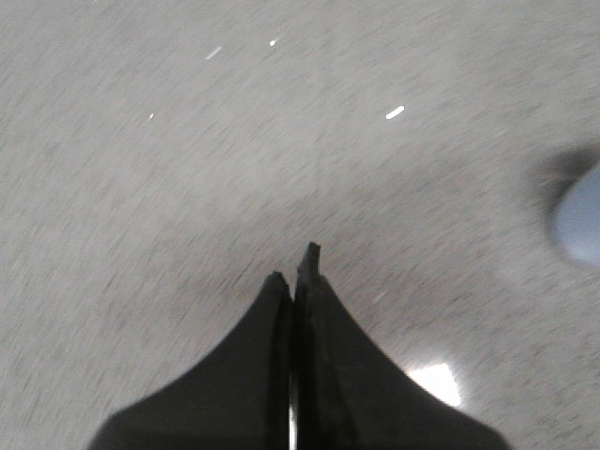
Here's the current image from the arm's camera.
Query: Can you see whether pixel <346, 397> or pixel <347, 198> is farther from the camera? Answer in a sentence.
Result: Of pixel <346, 397> and pixel <347, 198>, the more remote from the camera is pixel <347, 198>.
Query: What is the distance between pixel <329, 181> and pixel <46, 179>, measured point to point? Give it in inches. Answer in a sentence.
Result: distance from pixel <329, 181> to pixel <46, 179> is roughly 9.0 inches
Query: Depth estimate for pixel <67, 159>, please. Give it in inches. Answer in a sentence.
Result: Looking through the camera, pixel <67, 159> is about 14.8 inches away.
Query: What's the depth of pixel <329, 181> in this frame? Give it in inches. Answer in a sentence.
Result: From the look of it, pixel <329, 181> is 14.0 inches from the camera.
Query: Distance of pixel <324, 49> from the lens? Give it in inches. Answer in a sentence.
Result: The distance between the camera and pixel <324, 49> comes out to 15.2 inches.
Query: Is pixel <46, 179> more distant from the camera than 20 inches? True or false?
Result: false
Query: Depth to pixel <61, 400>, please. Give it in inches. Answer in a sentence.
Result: The range from the camera to pixel <61, 400> is 12.9 inches.
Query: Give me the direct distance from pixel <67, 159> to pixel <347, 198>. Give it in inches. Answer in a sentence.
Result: The segment joining pixel <67, 159> and pixel <347, 198> has a length of 9.0 inches.
